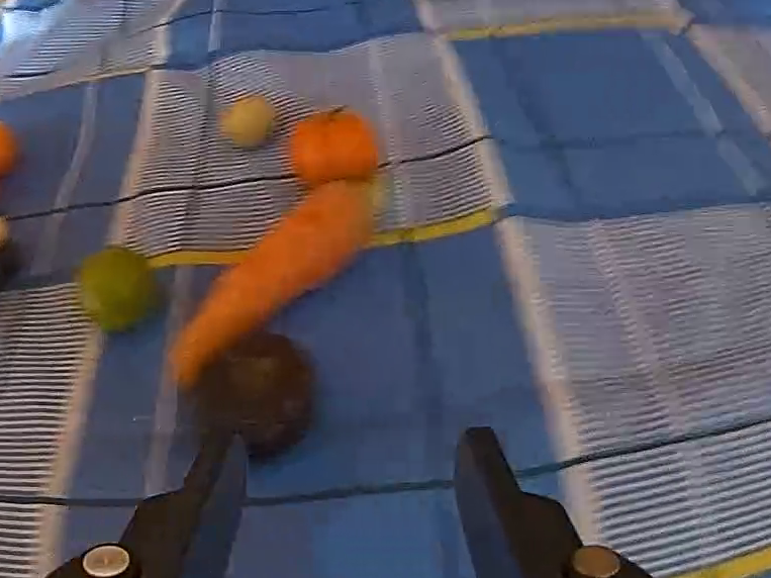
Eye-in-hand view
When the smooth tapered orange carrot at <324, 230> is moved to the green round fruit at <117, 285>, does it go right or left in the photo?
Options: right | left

left

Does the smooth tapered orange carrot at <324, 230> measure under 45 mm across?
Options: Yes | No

Yes

